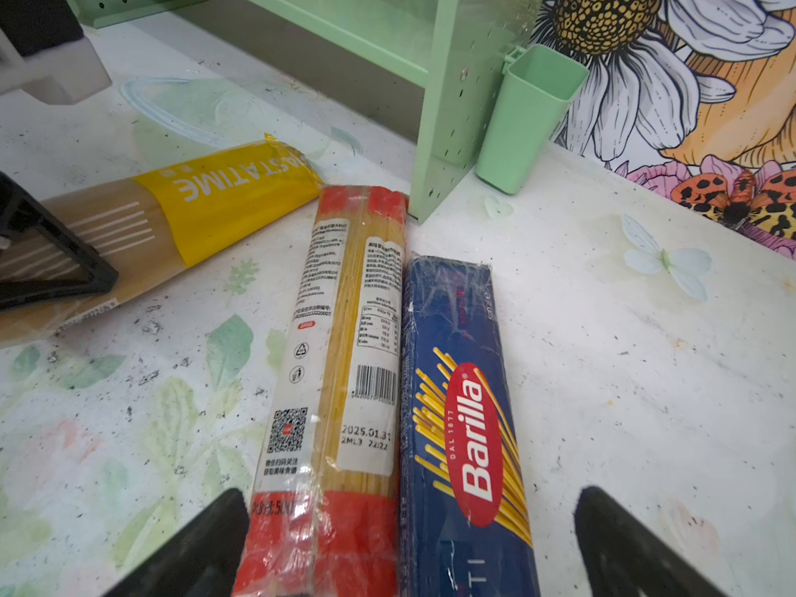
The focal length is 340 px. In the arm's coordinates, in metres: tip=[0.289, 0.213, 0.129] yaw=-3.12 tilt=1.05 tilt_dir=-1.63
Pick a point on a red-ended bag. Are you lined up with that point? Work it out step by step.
Red-ended bag: at (341, 360)
Where the gripper would land if it went straight down: (383, 525)
Error right in the picture ≈ -0.029 m
Error up in the picture ≈ 0.084 m
Picture right, in the arm's axes = (cos(yaw), sin(yaw)) = (cos(-3.12), sin(-3.12)) = (-1.000, -0.022)
Picture up, in the arm's axes = (-sin(yaw), cos(yaw)) = (0.022, -1.000)
Move = error right * picture right + error up * picture up = -0.029 * (-1.000, -0.022) + 0.084 * (0.022, -1.000) = (0.031, -0.083) m
New position = tip + move = (0.289, 0.213) + (0.031, -0.083) = (0.320, 0.130) m
Distance to move = sqrt(0.031^2 + (-0.083)^2) = 0.089 m
Lined up (within 0.02 m)? 0.089 >= 0.02, so no
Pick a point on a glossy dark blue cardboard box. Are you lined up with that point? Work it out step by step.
Glossy dark blue cardboard box: at (460, 412)
Where the gripper would land if it went straight down: (383, 525)
Error right in the picture ≈ 0.042 m
Error up in the picture ≈ 0.052 m
Picture right, in the arm's axes = (cos(yaw), sin(yaw)) = (cos(-3.12), sin(-3.12)) = (-1.000, -0.022)
Picture up, in the arm's axes = (-sin(yaw), cos(yaw)) = (0.022, -1.000)
Move = error right * picture right + error up * picture up = 0.042 * (-1.000, -0.022) + 0.052 * (0.022, -1.000) = (-0.041, -0.053) m
New position = tip + move = (0.289, 0.213) + (-0.041, -0.053) = (0.248, 0.160) m
Distance to move = sqrt((-0.041)^2 + (-0.053)^2) = 0.067 m
Lined up (within 0.02 m)? 0.067 >= 0.02, so no
